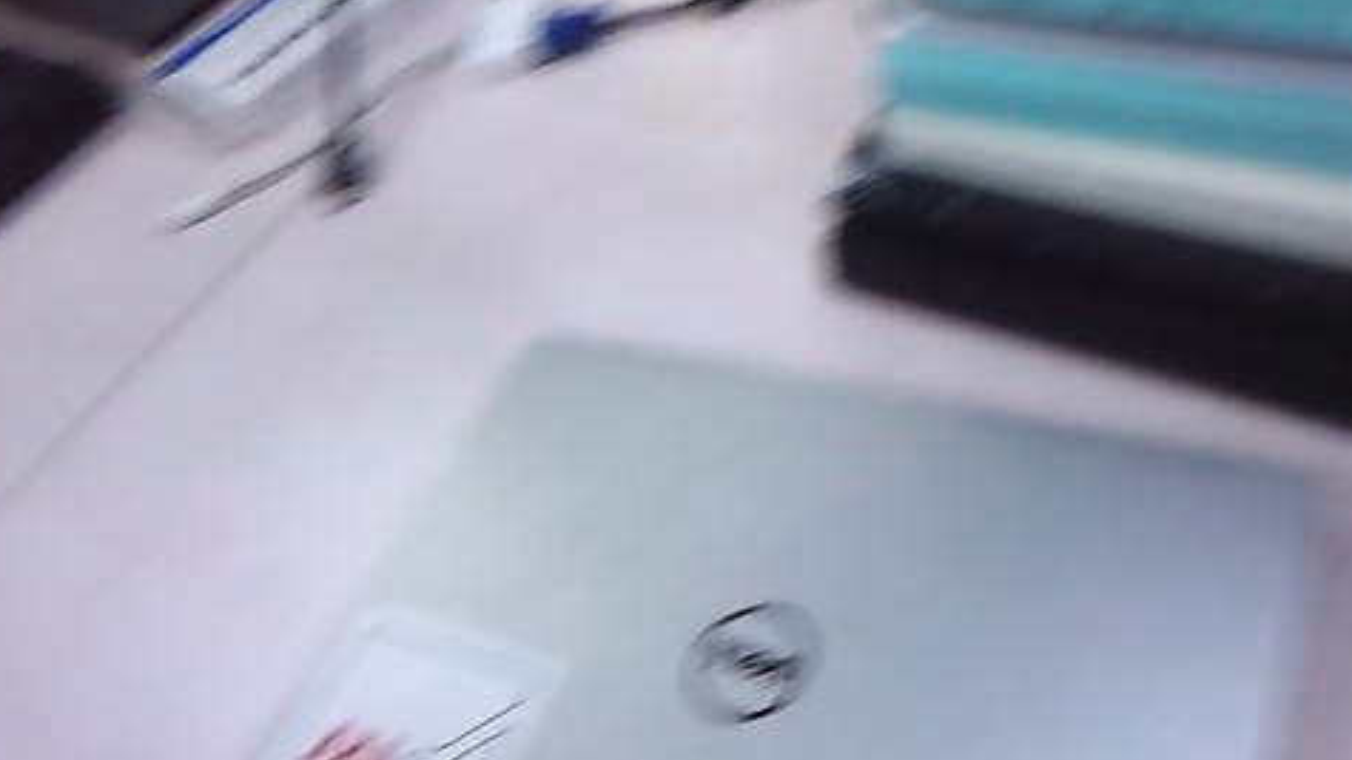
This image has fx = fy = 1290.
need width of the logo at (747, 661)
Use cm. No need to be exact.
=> Looks like 5 cm.
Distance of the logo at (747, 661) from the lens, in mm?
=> I'd say 431 mm.
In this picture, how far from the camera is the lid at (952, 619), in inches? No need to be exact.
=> I'd say 17 in.
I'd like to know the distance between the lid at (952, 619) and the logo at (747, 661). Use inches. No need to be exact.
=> roughly 3 in
